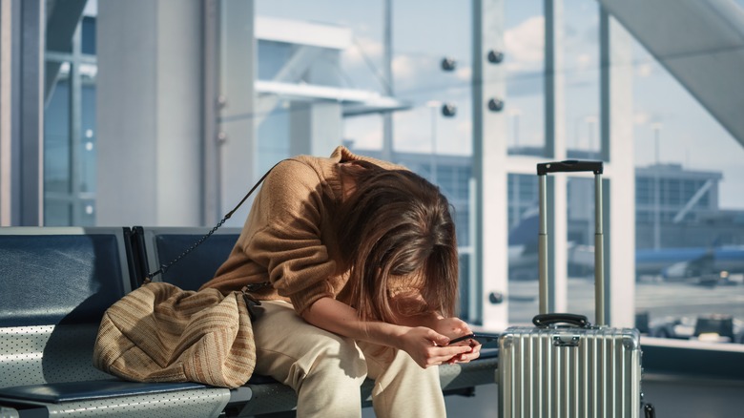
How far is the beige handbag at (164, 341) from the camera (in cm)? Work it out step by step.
Opposite edges: (97, 333), (255, 344)
Actual size ~ 34.9 cm
Size in pixels = sqrt((255 - 97)**2 + (344 - 333)**2) = 158 px
Focal length ~ 920 px
Depth = focal length * actual size / size in pixels = 920 * 34.9 / 158 = 203.2 cm
